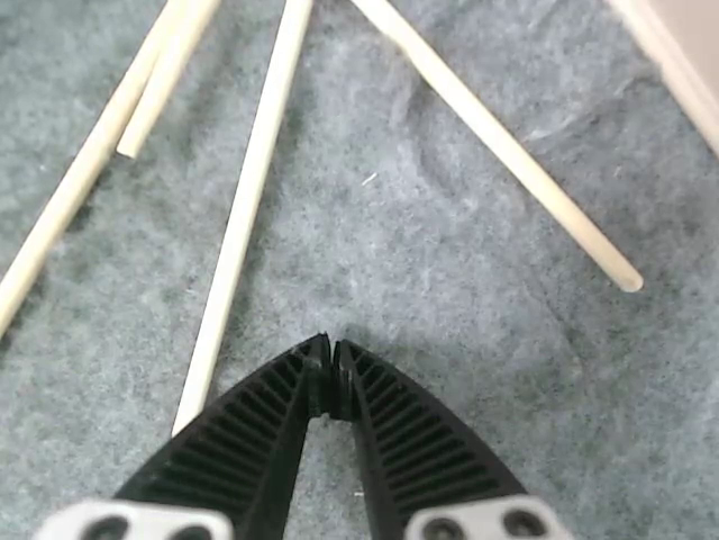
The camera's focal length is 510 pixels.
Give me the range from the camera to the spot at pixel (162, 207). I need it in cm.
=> 12.3
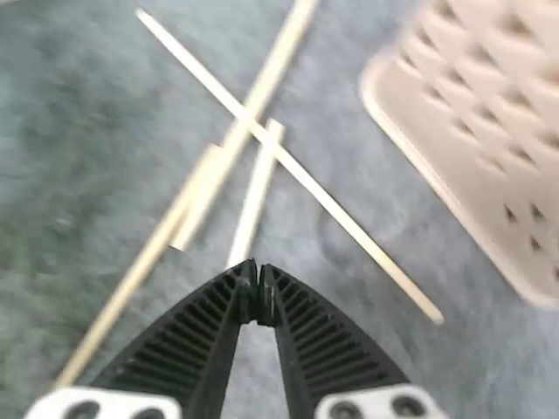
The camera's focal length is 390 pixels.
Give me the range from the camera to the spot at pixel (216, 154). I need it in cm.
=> 18.5
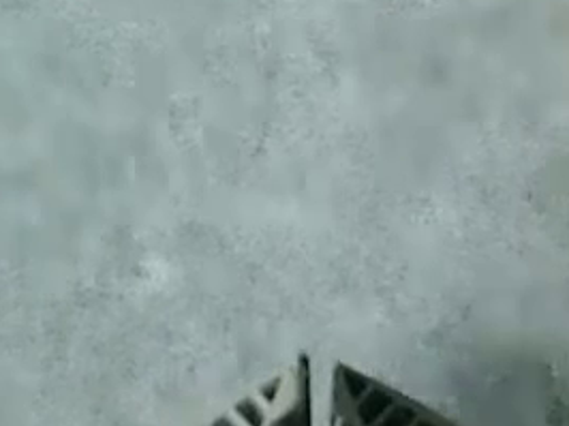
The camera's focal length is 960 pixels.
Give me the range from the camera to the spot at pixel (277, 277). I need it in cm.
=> 19.6
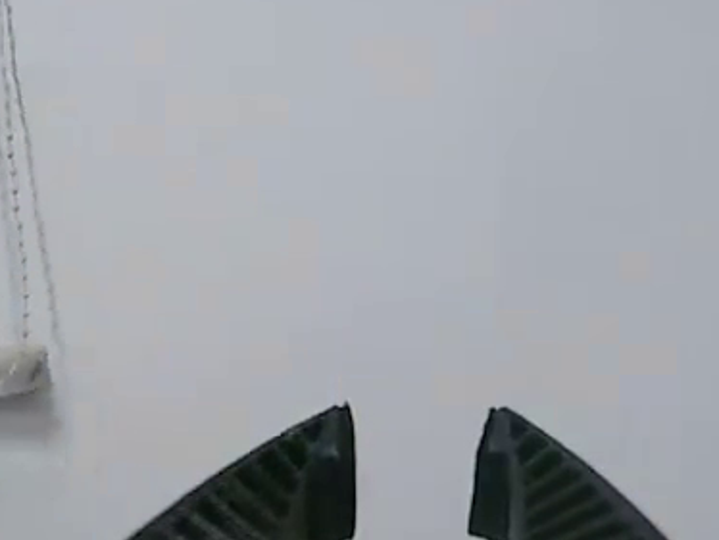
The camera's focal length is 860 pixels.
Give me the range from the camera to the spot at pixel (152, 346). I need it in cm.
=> 56.1
